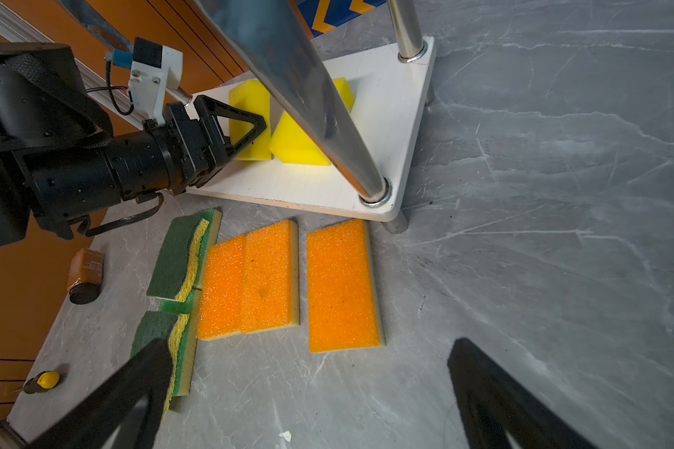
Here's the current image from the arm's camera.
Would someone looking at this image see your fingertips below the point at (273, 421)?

no

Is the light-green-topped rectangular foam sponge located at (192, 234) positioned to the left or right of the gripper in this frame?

left

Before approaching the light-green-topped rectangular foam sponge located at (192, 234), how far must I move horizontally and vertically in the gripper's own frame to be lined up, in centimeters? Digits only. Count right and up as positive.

[-17.1, -14.0]

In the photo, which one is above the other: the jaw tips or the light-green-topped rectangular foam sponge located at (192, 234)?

the light-green-topped rectangular foam sponge located at (192, 234)

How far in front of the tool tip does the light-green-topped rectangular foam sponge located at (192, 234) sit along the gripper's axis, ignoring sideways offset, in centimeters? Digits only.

27.3

